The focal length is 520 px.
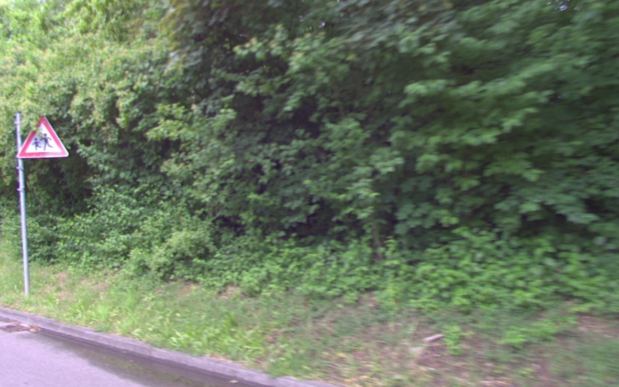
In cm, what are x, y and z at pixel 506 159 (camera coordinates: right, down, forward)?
(205, -33, 577)

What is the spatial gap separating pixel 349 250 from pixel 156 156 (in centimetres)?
348

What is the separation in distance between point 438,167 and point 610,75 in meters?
1.76

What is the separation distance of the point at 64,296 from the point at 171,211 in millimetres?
2302

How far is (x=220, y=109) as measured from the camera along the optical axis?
21.5ft

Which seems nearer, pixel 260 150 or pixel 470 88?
pixel 470 88

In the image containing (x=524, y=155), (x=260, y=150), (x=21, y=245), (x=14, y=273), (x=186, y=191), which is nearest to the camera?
(x=524, y=155)

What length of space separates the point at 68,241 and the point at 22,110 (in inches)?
94.8

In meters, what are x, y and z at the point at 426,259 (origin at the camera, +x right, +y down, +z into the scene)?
(1.28, 0.71, 5.94)

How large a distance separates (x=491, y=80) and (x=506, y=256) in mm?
1671

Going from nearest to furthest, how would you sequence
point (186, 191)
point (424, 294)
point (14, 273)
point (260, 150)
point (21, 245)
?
1. point (424, 294)
2. point (260, 150)
3. point (186, 191)
4. point (14, 273)
5. point (21, 245)

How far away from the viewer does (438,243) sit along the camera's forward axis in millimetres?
5983

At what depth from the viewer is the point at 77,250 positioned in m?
9.27

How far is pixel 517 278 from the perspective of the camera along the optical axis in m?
5.17

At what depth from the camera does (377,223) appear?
6.42 metres

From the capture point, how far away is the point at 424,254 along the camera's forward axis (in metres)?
5.77

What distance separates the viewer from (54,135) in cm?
864

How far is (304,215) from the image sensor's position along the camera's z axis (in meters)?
7.56

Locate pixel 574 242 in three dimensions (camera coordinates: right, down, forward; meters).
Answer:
(2.63, 0.48, 5.54)

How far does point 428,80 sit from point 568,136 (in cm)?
147

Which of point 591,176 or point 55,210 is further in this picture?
point 55,210

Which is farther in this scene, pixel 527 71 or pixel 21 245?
pixel 21 245

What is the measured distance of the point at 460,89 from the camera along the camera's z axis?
4.91 metres
